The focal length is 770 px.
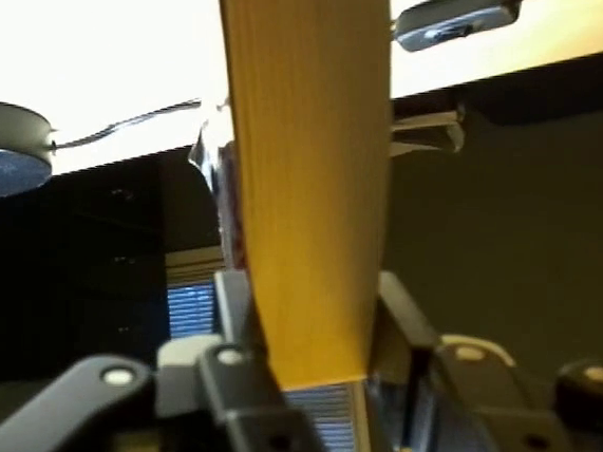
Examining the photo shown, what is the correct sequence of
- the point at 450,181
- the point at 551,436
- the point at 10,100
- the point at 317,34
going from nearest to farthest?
1. the point at 551,436
2. the point at 317,34
3. the point at 10,100
4. the point at 450,181

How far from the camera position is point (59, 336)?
2.406m

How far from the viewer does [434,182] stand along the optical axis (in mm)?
2897

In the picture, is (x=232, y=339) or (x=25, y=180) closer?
(x=232, y=339)

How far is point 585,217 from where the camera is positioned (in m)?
2.738

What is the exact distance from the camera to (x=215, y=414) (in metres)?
0.106

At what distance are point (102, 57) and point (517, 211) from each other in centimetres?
252.7

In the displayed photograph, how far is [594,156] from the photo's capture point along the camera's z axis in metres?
2.759

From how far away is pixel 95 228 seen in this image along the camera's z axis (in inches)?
103.83

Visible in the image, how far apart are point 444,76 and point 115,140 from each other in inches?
8.79

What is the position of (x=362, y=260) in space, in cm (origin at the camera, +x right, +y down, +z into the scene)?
(1.1, 0.7, 15.1)

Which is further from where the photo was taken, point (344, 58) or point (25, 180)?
point (25, 180)

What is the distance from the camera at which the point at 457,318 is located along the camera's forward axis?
2.828 meters

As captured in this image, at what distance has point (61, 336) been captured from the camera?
240.7 cm

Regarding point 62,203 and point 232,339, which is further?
point 62,203

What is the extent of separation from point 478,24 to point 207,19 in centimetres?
13.1

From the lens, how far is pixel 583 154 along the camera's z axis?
2770mm

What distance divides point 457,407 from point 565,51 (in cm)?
43.8

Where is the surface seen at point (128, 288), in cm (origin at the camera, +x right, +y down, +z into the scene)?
(-61.9, 22.5, 271.5)

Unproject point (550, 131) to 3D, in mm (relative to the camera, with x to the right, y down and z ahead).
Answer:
(818, -316, 2806)

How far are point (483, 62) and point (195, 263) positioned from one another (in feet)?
8.489

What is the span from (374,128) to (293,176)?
16mm

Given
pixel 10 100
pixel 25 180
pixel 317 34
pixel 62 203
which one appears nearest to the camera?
pixel 317 34
